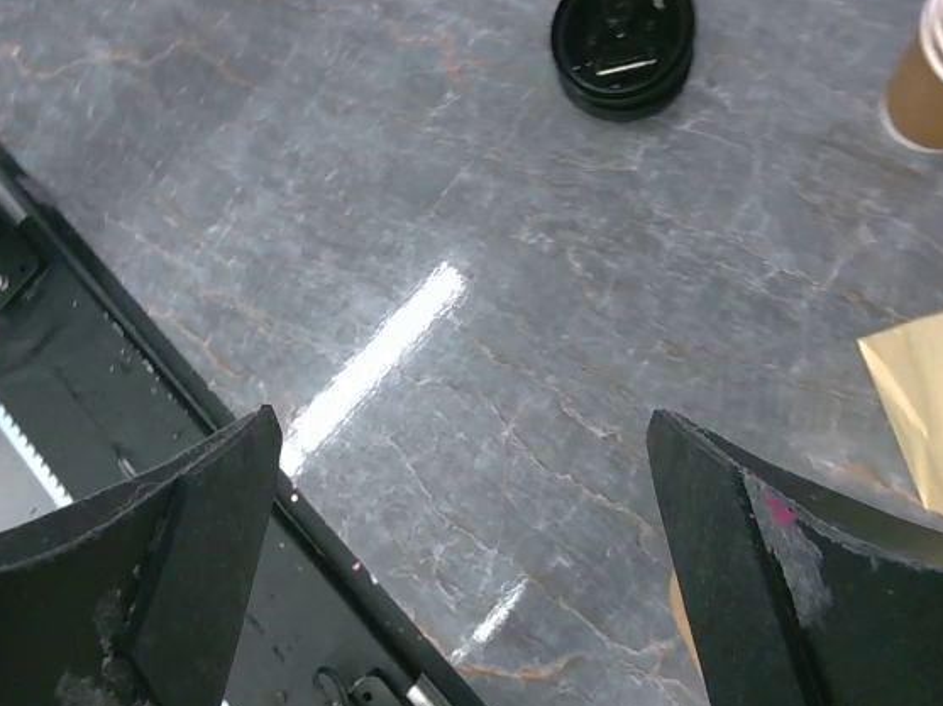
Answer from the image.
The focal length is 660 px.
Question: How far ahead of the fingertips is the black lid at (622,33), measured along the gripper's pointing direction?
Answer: Close to 34.8 centimeters.

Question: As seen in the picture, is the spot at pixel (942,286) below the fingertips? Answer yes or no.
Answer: No.

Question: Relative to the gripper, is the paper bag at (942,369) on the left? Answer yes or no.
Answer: No.

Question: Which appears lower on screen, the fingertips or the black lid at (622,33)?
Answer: In the camera image, the fingertips appear lower than the black lid at (622,33).

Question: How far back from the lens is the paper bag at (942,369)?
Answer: 31.9 centimeters or so.

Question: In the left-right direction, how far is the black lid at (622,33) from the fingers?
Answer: It comes to 10.3 centimeters to the right.

